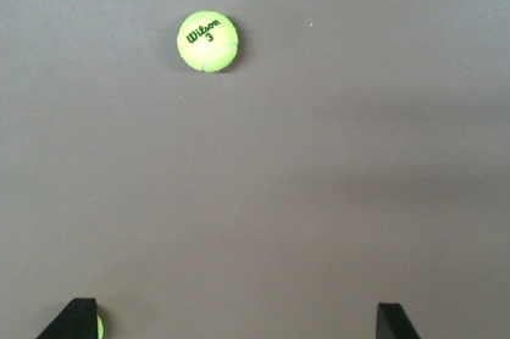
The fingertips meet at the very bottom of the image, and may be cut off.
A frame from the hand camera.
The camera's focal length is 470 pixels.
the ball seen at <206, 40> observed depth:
20.4 in.
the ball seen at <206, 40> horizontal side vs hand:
Left.
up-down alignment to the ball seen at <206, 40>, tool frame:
Up: 5.9 in.
